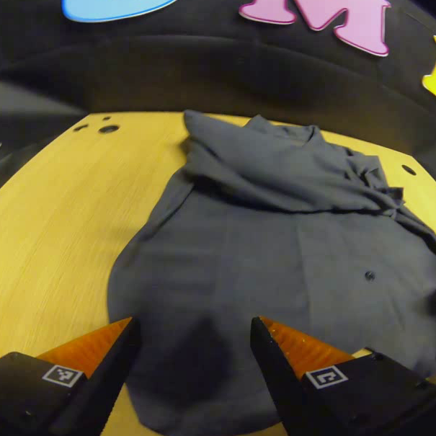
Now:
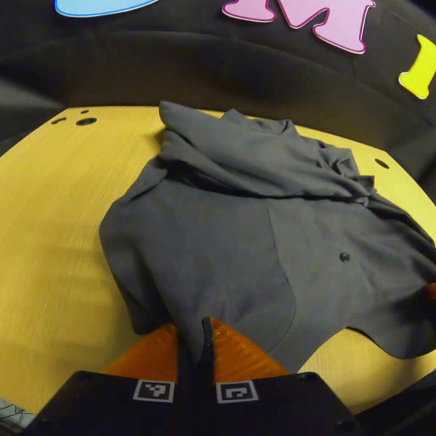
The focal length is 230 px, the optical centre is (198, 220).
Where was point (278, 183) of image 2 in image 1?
[306, 197]
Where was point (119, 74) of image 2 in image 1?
[140, 80]
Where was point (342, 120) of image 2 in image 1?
[368, 125]
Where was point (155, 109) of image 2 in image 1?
[178, 116]
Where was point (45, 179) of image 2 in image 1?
[70, 191]
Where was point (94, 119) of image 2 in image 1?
[117, 127]
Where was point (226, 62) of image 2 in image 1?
[249, 66]
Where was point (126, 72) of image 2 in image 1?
[147, 78]
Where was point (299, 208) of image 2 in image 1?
[327, 223]
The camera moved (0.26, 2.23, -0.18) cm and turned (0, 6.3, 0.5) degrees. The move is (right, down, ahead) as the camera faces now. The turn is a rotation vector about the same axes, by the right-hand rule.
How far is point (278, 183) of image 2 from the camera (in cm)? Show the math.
In image 1: (306, 197)
Lens distortion: too large to triangulate
Depth by eye ~ 30.4 cm
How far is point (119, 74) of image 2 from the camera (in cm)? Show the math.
In image 1: (140, 80)
Lens distortion: too large to triangulate
Depth by eye ~ 45.0 cm
